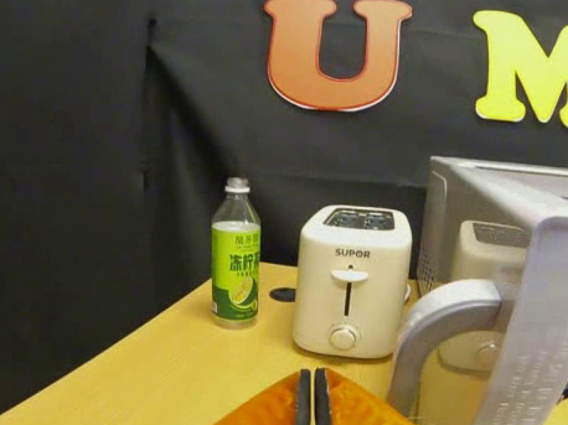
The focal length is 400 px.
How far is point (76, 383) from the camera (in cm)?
28.8
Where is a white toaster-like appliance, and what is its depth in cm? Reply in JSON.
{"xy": [354, 263], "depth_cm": 39.1}
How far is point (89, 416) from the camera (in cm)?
24.5
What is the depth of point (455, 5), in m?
0.762
